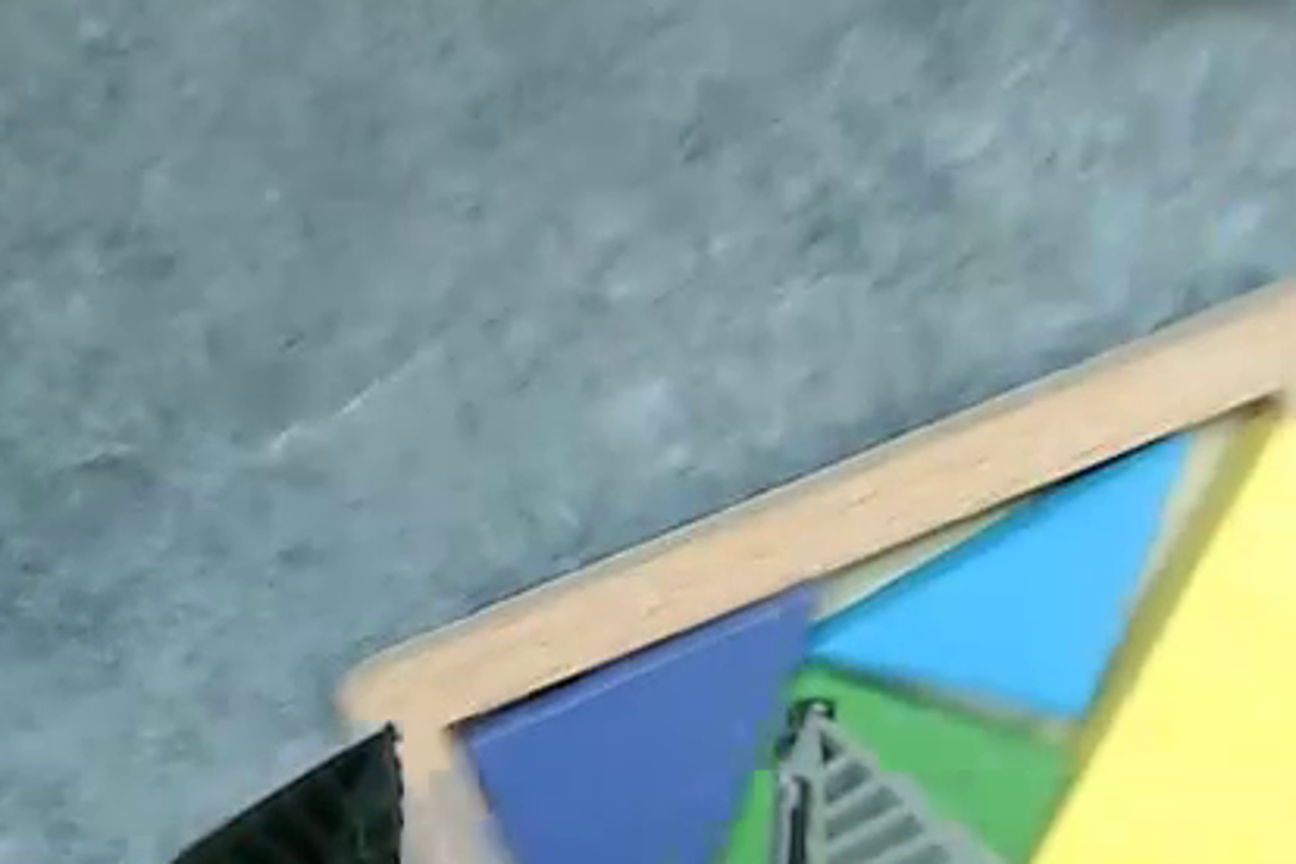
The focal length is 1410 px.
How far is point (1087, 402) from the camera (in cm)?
16.1
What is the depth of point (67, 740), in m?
0.188
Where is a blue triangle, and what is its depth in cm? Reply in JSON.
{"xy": [1012, 618], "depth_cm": 16.6}
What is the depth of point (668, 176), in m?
0.165
